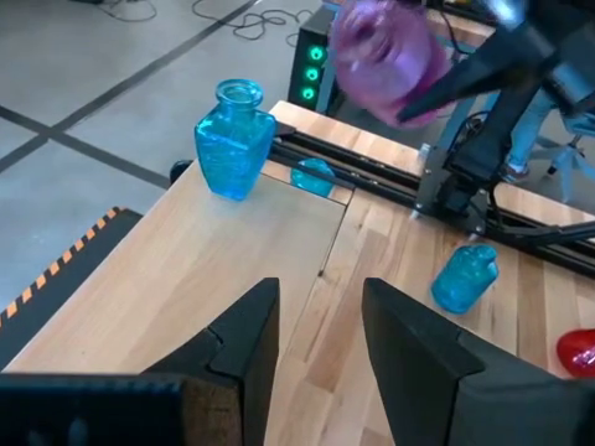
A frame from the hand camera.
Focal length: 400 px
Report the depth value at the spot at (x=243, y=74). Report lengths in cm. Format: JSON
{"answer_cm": 267.2}
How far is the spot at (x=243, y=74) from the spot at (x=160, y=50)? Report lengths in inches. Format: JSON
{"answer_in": 24.0}
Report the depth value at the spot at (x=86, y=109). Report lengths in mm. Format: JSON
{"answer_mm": 2155}
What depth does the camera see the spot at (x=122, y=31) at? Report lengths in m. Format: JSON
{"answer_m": 2.807}
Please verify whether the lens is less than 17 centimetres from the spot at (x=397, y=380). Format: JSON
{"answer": true}
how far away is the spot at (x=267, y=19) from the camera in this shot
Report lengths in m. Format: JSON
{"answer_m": 3.353}
